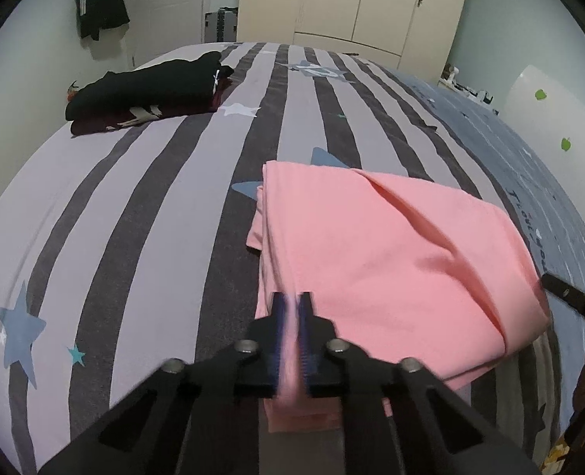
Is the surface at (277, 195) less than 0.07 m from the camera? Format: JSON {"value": false}
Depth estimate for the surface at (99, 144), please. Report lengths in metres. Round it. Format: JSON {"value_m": 0.25}
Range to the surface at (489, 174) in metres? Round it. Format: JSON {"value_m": 0.33}
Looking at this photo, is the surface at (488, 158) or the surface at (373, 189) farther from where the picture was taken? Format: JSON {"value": "surface at (488, 158)"}
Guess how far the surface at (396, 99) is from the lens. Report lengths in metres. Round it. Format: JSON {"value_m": 0.48}
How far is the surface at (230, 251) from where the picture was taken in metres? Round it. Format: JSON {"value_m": 0.17}
